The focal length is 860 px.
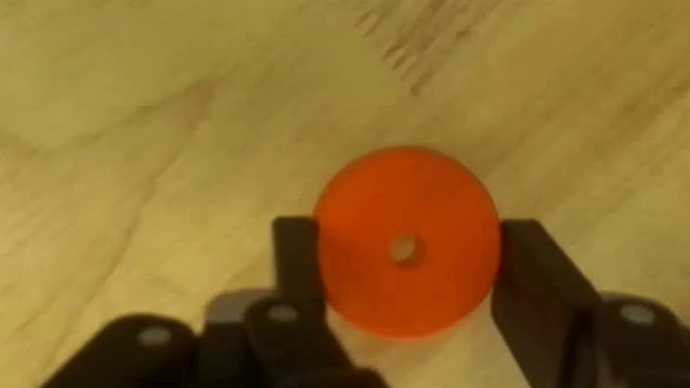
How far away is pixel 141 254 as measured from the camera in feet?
0.648

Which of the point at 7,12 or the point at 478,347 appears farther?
the point at 478,347

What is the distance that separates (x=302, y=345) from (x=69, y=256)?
9.7 cm

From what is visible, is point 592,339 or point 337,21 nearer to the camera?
point 592,339

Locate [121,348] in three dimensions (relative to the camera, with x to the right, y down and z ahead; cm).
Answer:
(-3.0, 2.1, 11.2)

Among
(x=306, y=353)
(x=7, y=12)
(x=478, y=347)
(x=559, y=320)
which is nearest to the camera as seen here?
(x=306, y=353)

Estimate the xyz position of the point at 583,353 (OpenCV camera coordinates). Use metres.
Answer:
(0.035, 0.023, 0.132)

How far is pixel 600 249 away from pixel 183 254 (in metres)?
0.098

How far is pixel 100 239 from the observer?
0.196 m

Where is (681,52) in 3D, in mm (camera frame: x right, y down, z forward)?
(76, -33, 206)

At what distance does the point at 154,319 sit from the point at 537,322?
0.221 feet

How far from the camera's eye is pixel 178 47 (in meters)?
0.193

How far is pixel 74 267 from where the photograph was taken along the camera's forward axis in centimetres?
19.6

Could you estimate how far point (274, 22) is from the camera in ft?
0.639

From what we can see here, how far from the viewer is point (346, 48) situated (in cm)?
19.7

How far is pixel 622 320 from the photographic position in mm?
130

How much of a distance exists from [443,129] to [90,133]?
8.1 centimetres

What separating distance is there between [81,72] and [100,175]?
24 millimetres

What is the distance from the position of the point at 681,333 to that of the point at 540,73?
0.289 feet

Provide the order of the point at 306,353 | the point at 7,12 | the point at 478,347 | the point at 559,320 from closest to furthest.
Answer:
the point at 306,353, the point at 559,320, the point at 7,12, the point at 478,347

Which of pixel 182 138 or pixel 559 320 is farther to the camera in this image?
pixel 182 138

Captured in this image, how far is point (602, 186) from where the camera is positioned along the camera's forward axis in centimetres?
20.8

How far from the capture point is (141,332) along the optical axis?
0.115 metres
